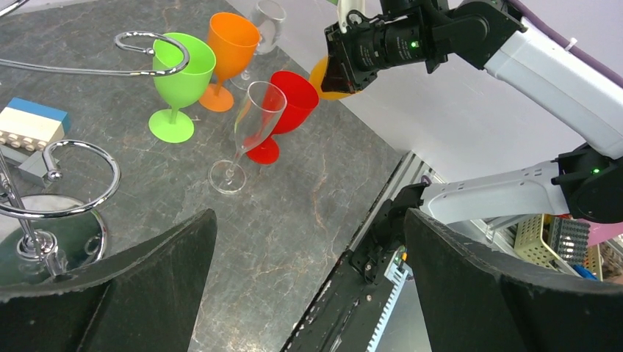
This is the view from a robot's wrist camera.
Which object, the surface at <171, 207> or the surface at <419, 323>, has more distance to the camera? Answer in a sentence.
Comparing the surface at <419, 323> and the surface at <171, 207>, the more distant object is the surface at <419, 323>.
Camera distance of the surface at <306, 136>? Measure in centimeters. Answer in a sentence.
Along the camera's viewing axis, the surface at <306, 136> is 70.7 centimetres out.
Which has more distance from the camera: the surface at <430, 16> or the surface at <454, 166>? Answer in a sentence.
From the camera's viewpoint, the farther of the surface at <454, 166> and the surface at <430, 16> is the surface at <454, 166>.
How much distance separates the camera from the surface at <159, 64>? Measure in centimeters. Answer in a sentence.
Seen from the camera, the surface at <159, 64> lies at a depth of 42.2 centimetres.
From the camera, how far is the surface at <333, 240>? Measure in centimeters. Answer in a sentence.
The distance between the lens and the surface at <333, 240> is 59.6 centimetres.
Next, the distance between the surface at <454, 166> and the surface at <419, 323>. Measure in centimeters. Answer in a sentence.
In the real scene, the surface at <454, 166> and the surface at <419, 323> are separated by 41.1 centimetres, point to point.
